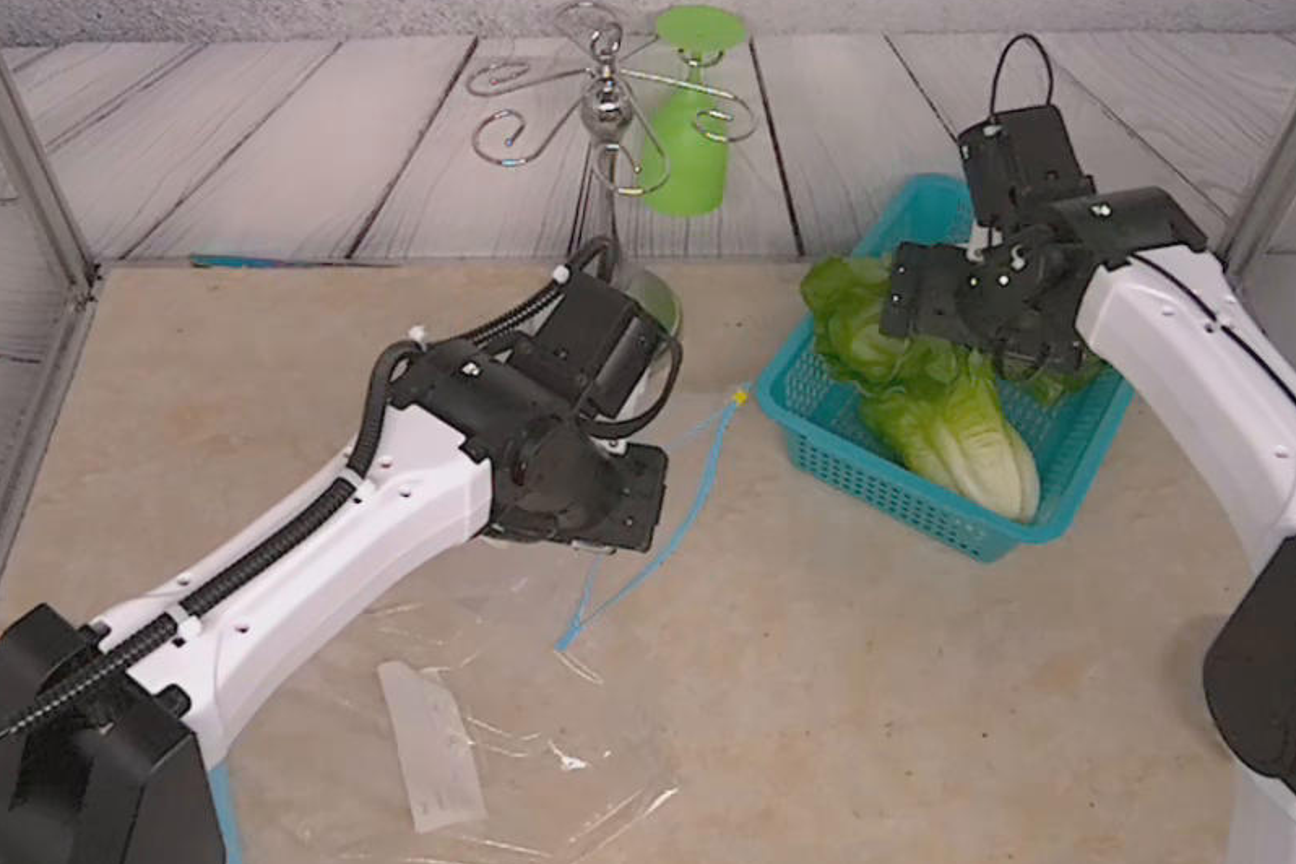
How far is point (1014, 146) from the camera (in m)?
0.725
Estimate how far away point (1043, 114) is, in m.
0.733
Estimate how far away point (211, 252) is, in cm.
127.6
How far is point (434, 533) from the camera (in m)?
0.557
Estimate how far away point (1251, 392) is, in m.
0.573
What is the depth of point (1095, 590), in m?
0.995
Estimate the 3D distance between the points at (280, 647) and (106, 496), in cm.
64.4
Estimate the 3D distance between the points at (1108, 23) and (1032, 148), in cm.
43.2
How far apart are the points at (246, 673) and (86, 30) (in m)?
0.786
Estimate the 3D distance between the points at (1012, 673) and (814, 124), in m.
0.520
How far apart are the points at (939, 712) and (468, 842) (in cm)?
36.5
